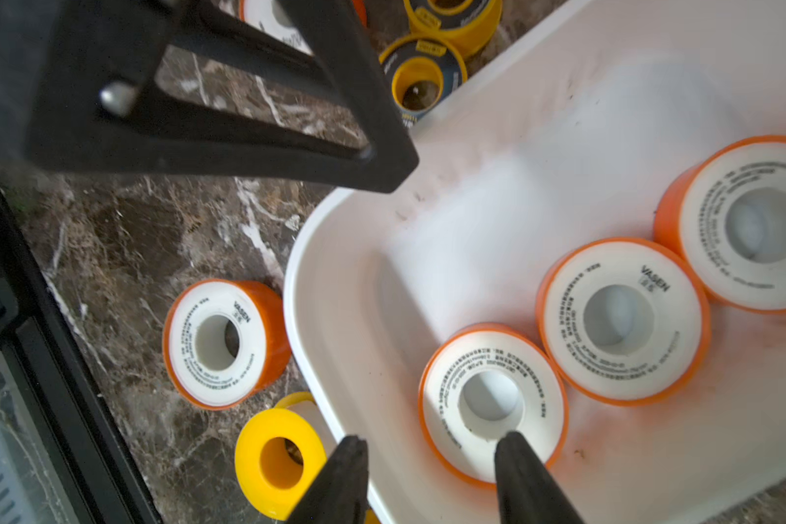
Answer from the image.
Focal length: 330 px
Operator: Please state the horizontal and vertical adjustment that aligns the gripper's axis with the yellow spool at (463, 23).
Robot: right 1.6 cm and up 11.6 cm
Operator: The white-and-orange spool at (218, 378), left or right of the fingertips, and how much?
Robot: left 12.7 cm
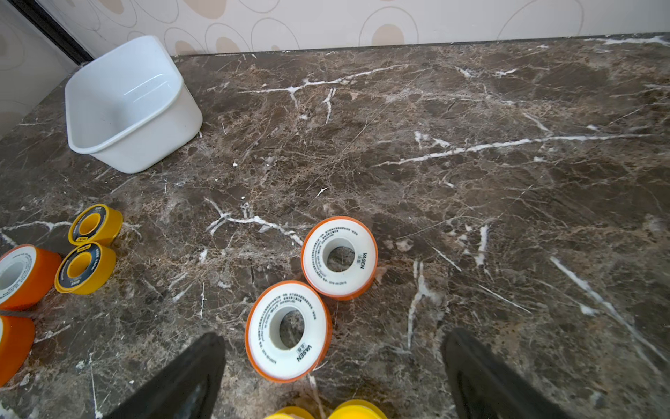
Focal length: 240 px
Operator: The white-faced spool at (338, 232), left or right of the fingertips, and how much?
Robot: right 0.3 cm
